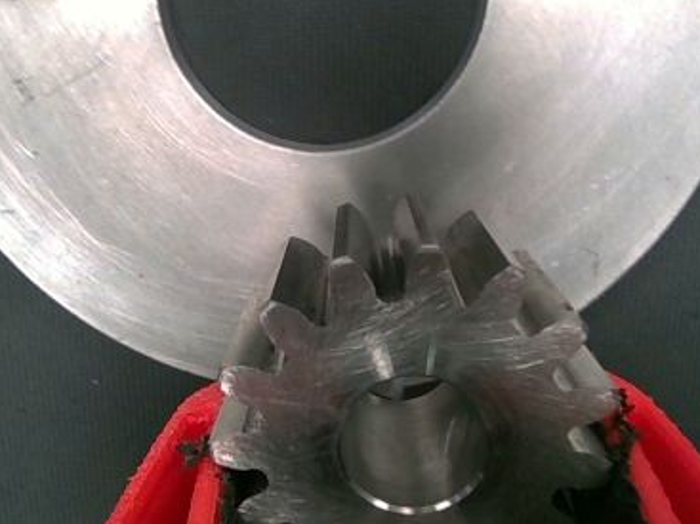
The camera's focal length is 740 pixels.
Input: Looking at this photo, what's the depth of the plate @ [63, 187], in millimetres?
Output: 120 mm.
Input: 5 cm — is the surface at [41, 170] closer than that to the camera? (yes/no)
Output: No.
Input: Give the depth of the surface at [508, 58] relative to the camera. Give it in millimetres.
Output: 114 mm.
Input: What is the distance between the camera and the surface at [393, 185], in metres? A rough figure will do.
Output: 0.12 m.
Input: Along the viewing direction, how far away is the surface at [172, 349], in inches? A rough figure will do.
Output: 5 in.
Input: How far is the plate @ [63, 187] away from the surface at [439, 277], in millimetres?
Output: 76 mm.
